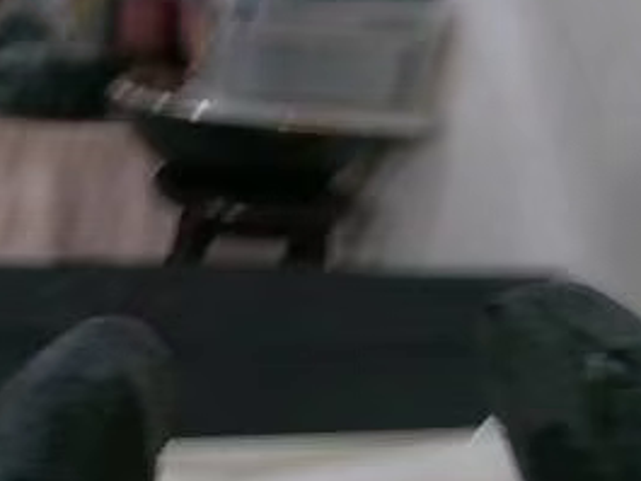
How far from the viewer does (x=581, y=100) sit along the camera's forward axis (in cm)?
89.7

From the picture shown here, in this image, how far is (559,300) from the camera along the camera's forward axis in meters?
0.09

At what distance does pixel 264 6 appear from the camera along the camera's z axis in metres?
1.03

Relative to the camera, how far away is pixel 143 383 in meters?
0.09

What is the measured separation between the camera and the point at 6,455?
0.07m

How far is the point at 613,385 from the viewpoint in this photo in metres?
0.07

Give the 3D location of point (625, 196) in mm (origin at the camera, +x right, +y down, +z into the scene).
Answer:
(260, -37, 854)

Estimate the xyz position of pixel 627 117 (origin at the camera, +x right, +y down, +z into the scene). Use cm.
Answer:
(26.3, -10.6, 85.6)

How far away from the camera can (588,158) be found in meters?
0.89

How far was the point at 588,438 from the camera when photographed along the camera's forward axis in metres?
0.07

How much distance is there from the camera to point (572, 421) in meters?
0.08
